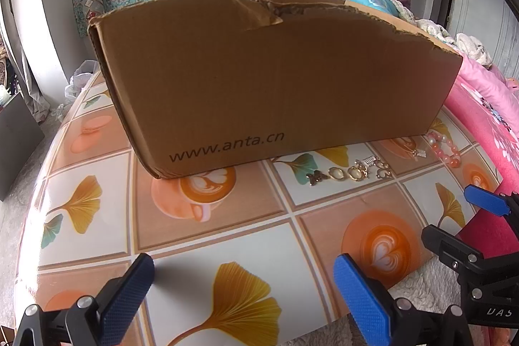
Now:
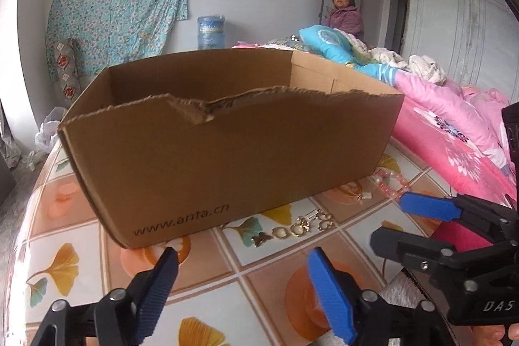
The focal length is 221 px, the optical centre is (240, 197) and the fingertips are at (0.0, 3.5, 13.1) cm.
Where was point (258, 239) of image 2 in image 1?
[314, 177]
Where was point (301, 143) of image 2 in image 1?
[367, 76]
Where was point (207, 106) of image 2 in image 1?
[276, 8]
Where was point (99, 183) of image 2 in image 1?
[133, 91]
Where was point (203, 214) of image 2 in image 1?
[254, 141]
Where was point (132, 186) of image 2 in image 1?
[174, 95]
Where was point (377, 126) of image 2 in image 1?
[437, 82]
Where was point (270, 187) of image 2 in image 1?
[330, 120]
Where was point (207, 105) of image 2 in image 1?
[276, 7]
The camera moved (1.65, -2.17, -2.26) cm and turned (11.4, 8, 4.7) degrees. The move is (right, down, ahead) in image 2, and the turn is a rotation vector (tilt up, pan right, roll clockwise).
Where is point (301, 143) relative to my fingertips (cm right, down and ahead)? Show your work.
Same point in image 1: (367, 76)
Lens distortion: too large to triangulate
Depth by eye ≈ 16.4 cm
Right of the camera ≈ 4.7 cm
Down from the camera ≈ -4.2 cm
From the fingertips = (right, down, depth) - fingertips = (4.7, -4.2, 16.4) - (0.0, 3.5, 13.1) = (4.7, -7.7, 3.3) cm
Would closing now pinch that exact spot? no
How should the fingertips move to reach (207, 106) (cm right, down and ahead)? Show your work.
Same point in image 1: (276, 8)
Lens distortion: too large to triangulate
Depth by eye ≈ 11.2 cm
Right of the camera ≈ -1.8 cm
Down from the camera ≈ -4.9 cm
From the fingertips = (right, down, depth) - fingertips = (-1.8, -4.9, 11.2) - (0.0, 3.5, 13.1) = (-1.8, -8.4, -1.9) cm
Would closing now pinch that exact spot? no
